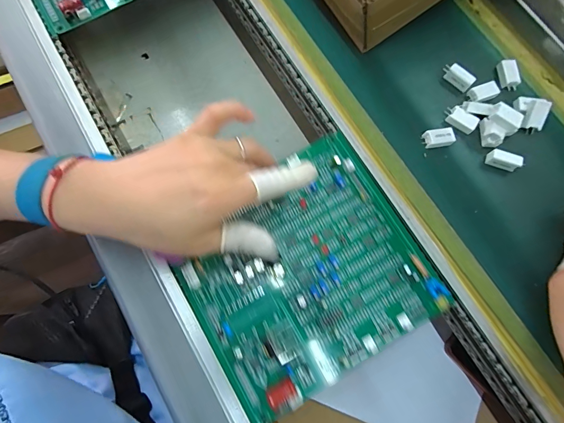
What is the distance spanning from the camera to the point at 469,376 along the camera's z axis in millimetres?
362

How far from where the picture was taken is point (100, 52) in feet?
1.53

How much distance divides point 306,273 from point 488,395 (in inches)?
9.56

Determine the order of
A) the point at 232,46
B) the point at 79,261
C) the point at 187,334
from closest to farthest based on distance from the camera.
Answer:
the point at 187,334 → the point at 232,46 → the point at 79,261

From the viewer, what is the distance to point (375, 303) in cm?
28.4

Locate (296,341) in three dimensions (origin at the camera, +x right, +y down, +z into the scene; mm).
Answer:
(11, 104, 275)

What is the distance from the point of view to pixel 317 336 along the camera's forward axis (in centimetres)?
27.6

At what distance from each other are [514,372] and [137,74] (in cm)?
52.5

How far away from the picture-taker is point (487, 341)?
0.28m

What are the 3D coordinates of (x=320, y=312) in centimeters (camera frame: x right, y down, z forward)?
(3.2, 8.2, 28.1)

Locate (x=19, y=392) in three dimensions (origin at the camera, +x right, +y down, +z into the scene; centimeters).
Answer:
(-16.2, 11.1, 21.2)

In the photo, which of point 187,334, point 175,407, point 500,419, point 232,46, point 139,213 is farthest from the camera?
point 232,46

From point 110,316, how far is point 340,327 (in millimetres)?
305

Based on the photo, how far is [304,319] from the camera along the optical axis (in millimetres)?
279

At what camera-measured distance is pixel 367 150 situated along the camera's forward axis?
31.0 centimetres

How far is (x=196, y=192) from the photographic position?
0.687 feet

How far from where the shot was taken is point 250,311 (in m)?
0.28

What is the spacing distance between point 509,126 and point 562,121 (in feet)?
0.24

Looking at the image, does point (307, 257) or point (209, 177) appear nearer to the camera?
point (209, 177)

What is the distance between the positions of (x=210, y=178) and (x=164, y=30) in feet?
1.21

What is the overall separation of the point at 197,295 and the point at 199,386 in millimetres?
84

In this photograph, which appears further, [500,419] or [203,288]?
[500,419]

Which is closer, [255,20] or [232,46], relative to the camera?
[255,20]
